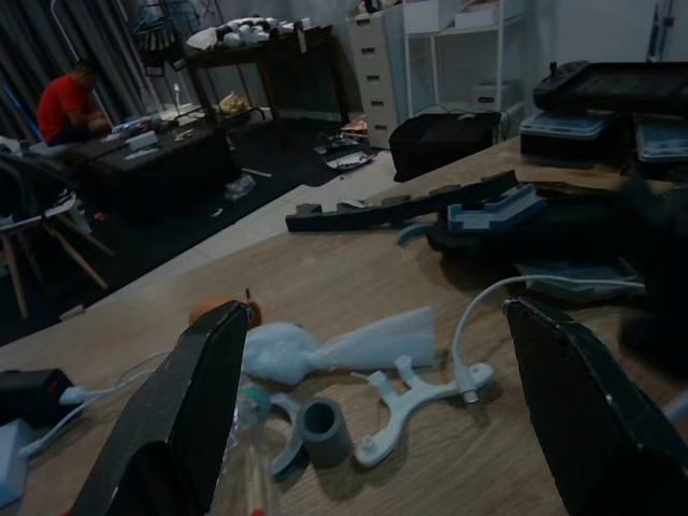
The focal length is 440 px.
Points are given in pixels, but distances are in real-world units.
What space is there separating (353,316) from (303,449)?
124 millimetres

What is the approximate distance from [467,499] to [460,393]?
0.217 feet

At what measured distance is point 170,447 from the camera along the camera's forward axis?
6.3cm

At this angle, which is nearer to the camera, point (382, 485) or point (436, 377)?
point (382, 485)

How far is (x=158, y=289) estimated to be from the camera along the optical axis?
0.47 metres

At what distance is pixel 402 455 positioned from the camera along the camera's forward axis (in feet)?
0.82

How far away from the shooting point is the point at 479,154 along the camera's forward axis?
59.4cm

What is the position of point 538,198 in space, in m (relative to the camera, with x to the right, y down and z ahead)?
(0.157, -0.048, 0.366)

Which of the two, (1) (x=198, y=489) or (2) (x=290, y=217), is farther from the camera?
(2) (x=290, y=217)

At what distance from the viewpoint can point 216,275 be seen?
0.47 m

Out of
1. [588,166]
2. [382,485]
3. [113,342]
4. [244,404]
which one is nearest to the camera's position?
[382,485]

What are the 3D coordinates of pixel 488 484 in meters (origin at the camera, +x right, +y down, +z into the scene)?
(0.072, 0.118, 0.227)

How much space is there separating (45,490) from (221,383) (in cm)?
29.7

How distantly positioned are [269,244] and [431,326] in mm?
256

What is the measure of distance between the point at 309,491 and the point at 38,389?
22.2 centimetres

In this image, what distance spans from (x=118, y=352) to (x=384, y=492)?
0.907 ft

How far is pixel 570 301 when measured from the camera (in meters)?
0.32

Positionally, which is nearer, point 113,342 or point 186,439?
point 186,439

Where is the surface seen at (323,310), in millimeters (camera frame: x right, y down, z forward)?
(-23, 46, 379)

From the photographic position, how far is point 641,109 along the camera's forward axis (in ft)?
1.46

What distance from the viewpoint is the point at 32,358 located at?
1.358 feet

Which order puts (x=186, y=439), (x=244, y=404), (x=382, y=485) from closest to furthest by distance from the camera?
1. (x=186, y=439)
2. (x=382, y=485)
3. (x=244, y=404)

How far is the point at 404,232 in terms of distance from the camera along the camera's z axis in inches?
17.43
